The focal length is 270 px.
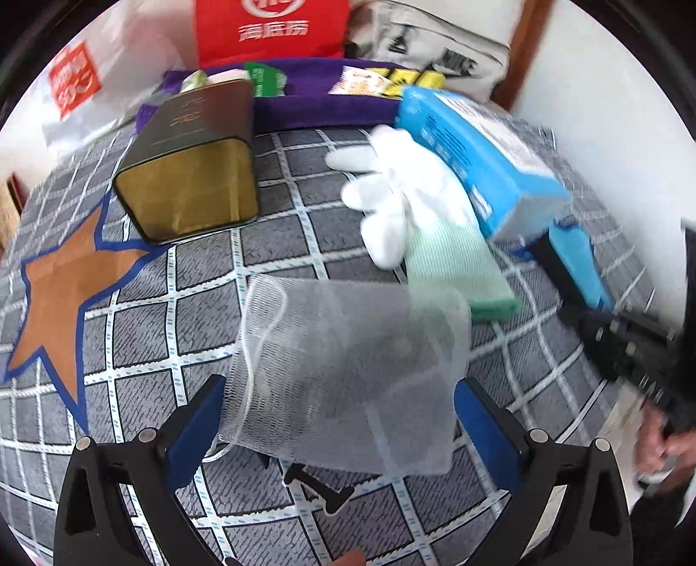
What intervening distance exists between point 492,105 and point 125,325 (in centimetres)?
70.6

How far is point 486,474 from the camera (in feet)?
0.33

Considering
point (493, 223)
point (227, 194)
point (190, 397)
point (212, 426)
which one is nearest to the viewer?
point (212, 426)

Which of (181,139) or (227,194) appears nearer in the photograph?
(181,139)

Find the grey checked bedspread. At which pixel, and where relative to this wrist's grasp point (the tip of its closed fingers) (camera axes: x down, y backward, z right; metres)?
(182, 283), offset (-0.045, 0.001, -0.089)

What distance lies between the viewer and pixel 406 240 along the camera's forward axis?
0.15 meters

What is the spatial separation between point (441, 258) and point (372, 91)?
231 mm

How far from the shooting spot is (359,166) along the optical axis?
0.17m

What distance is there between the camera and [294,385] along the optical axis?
4.46 inches

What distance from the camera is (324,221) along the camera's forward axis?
15.9cm

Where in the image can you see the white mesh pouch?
[348,374]

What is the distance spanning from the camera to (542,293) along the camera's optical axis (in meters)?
0.16

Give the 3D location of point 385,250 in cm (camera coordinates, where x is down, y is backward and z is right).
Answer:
(-2.8, -14.2, 2.2)

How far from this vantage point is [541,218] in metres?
0.16

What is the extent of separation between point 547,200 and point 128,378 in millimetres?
276

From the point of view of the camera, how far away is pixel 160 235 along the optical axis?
0.446 ft

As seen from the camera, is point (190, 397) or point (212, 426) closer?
point (212, 426)

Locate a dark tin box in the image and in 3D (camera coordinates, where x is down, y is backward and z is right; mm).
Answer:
(191, 170), at (-66, -106, -76)

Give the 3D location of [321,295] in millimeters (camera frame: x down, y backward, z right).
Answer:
(-4, -136, -11)

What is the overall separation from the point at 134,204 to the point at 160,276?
45 mm
